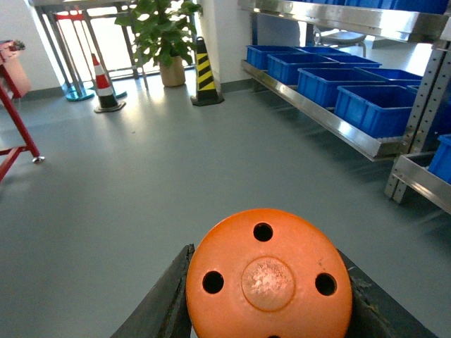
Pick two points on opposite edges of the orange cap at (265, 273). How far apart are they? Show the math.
True size ~ 4.1 cm
Edge pixels: (187, 273), (347, 273)
Size in the image = 347 - 187 = 160 px
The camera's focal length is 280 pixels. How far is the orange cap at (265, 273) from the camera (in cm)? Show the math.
Depth = focal length * true size / size in the image = 280 * 4.1 / 160 = 7.2 cm
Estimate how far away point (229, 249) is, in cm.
7.5
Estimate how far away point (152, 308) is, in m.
0.07
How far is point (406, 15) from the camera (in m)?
1.10
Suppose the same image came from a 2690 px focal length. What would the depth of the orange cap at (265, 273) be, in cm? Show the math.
Depth = focal length * true size / size in the image = 2690 * 4.1 / 160 = 68.9 cm
